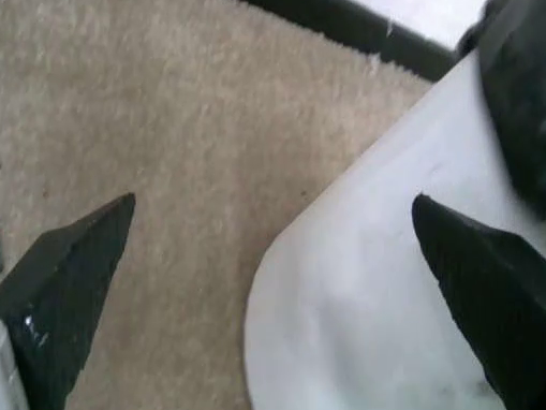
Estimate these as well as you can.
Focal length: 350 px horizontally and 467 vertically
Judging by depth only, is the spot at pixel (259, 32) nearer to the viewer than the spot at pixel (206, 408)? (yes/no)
No

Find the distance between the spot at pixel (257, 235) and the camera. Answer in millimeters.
360 mm

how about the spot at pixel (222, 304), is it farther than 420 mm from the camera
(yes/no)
No

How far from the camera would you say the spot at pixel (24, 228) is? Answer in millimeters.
250 mm

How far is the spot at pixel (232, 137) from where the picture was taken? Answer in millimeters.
375 mm

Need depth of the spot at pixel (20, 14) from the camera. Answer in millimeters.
290 mm

